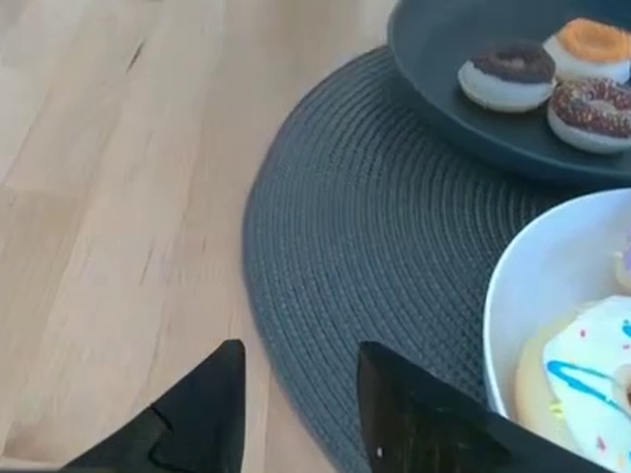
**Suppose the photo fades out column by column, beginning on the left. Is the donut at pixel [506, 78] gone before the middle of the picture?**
no

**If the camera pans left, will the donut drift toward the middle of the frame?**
no

